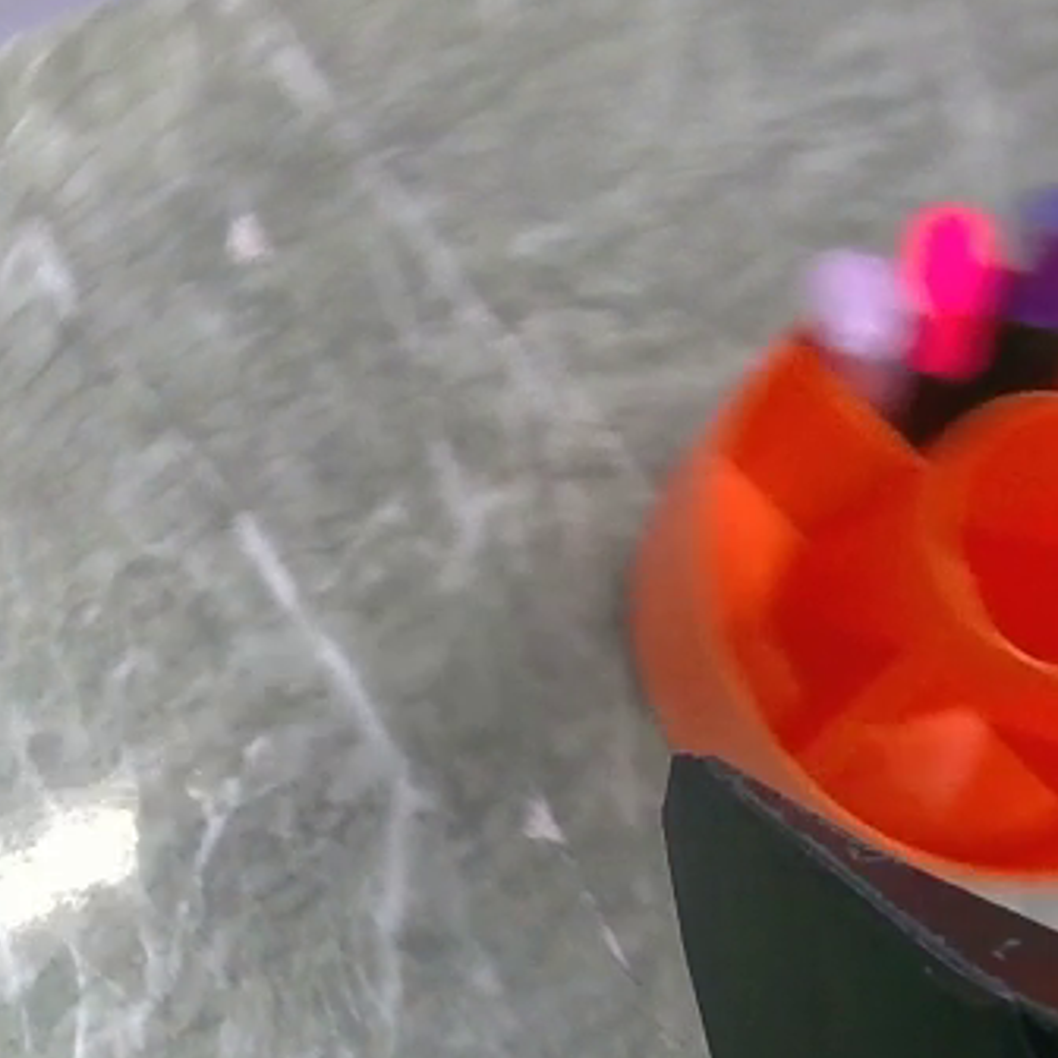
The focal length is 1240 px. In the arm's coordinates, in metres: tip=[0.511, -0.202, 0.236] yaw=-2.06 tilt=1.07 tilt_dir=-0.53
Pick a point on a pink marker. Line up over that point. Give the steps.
Pink marker: at (949, 259)
Spot straight below the gripper: (284, 825)
Error right in the image ~ 0.138 m
Error up in the image ~ 0.119 m
Image right, in the arm's axes = (cos(yaw), sin(yaw)) = (cos(-2.06), sin(-2.06)) = (-0.470, -0.883)
Image up, in the arm's axes = (-sin(yaw), cos(yaw)) = (0.883, -0.470)
Move = error right * image right + error up * image up = 0.138 * (-0.470, -0.883) + 0.119 * (0.883, -0.470) = (0.040, -0.178) m
New position = tip + move = (0.511, -0.202) + (0.040, -0.178) = (0.551, -0.380) m
Distance to move = sqrt(0.040**2 + (-0.178)**2) = 0.182 m
Lined up before moving (within 0.02 m)? 0.182 >= 0.02, so no
